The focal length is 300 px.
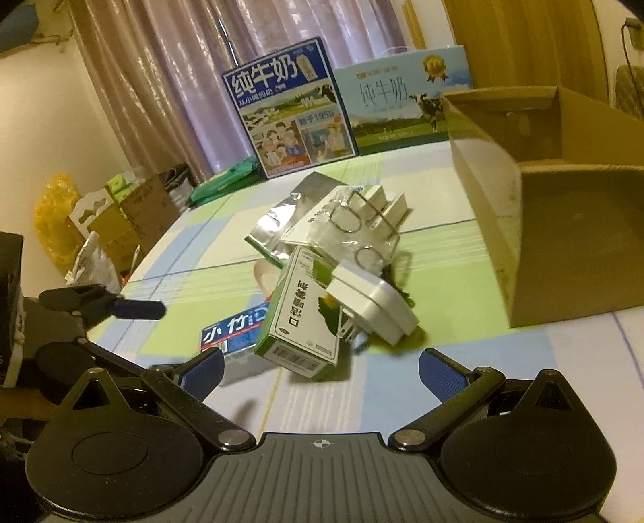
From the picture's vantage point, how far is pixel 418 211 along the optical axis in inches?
14.80

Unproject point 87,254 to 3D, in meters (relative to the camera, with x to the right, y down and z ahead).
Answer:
(-0.955, -0.095, 0.955)

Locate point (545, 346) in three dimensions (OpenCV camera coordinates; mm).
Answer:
(168, 52, 175)

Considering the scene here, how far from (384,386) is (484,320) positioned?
0.322 ft

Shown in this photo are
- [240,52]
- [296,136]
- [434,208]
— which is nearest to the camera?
[434,208]

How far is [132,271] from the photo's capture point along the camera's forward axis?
1.11 metres

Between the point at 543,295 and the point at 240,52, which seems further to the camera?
the point at 240,52

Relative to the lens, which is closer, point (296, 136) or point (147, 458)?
point (147, 458)

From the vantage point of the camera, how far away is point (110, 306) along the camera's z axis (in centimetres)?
22.0

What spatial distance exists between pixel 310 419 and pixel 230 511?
0.18m

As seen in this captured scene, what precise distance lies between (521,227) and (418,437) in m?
0.15

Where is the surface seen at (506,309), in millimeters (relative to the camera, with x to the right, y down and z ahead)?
(148, 25, 207)

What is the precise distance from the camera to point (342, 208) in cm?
28.4

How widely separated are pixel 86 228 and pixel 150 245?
1.209 ft

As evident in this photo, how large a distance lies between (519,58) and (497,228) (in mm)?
664

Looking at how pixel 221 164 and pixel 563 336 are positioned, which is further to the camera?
pixel 221 164

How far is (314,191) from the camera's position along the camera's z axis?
0.39 m

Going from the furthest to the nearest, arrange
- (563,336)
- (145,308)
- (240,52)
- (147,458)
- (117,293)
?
(240,52), (117,293), (145,308), (563,336), (147,458)

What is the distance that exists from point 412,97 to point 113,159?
1.99 m

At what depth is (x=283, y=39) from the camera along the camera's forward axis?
1.15m

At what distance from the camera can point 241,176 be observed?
2.197ft

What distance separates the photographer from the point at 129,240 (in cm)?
110.3

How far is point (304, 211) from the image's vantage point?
36.6 cm
